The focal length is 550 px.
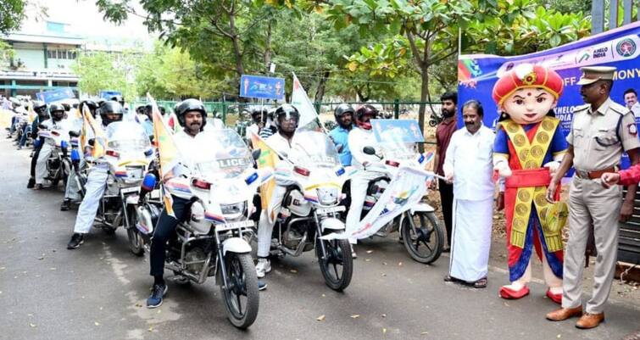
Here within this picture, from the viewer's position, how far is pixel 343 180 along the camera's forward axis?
521 cm

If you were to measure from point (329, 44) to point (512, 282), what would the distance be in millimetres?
19318

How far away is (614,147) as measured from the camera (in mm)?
4027

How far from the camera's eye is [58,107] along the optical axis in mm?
10164

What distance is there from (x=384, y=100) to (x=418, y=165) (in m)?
26.2

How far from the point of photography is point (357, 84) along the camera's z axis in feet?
94.4

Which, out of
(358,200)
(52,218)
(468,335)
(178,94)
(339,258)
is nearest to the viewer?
(468,335)

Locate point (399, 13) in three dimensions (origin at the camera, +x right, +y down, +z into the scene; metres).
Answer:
(0.92, -1.82, 6.37)

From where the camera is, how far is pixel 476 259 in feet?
16.9

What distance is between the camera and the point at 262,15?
1246 cm

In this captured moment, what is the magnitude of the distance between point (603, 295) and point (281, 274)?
116 inches

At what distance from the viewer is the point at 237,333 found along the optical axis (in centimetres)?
418

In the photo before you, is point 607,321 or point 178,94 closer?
point 607,321

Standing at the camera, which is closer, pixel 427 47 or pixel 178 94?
pixel 427 47

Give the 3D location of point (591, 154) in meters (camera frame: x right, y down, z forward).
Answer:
(2.01, -0.11, 4.08)

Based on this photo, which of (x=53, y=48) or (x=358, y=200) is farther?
(x=53, y=48)

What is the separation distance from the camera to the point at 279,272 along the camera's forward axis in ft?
18.7

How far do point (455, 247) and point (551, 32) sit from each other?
3.45 meters

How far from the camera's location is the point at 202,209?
446 centimetres

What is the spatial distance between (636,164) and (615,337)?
127cm

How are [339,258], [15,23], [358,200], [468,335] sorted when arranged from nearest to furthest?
[468,335] → [339,258] → [358,200] → [15,23]

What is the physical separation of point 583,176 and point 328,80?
24000 millimetres

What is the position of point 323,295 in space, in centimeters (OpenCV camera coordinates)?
(3, 114, 500)
